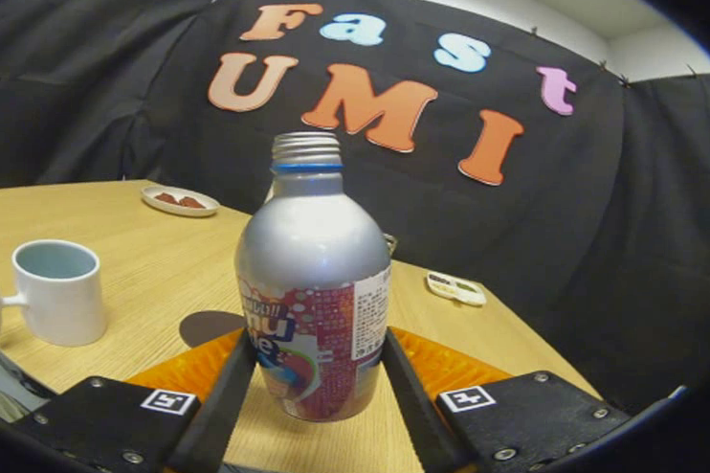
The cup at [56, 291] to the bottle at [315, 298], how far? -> Around 18.9 cm.
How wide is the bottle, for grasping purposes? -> The bottle: about 6.2 cm.
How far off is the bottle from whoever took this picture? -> 10.8 cm from the camera.
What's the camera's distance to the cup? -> Around 15.5 cm.
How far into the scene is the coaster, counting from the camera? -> I'd estimate 31.2 cm.
